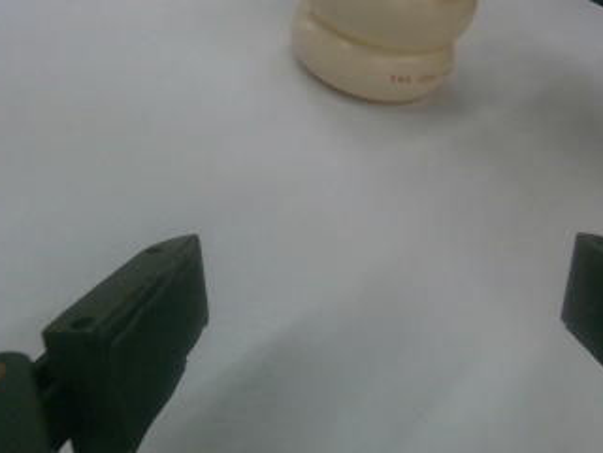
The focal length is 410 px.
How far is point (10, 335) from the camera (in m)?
0.120
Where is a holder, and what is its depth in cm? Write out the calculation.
Position in the image: (379, 57)
Endpoints: (294, 50), (453, 50)
Size in pixels = 453 - 294 = 159 px
Actual size ≈ 9.2 cm
Depth = focal length · actual size / size in pixels = 410 · 9.2 / 159 = 23.7 cm
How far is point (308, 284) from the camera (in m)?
0.153
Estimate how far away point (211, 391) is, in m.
0.122
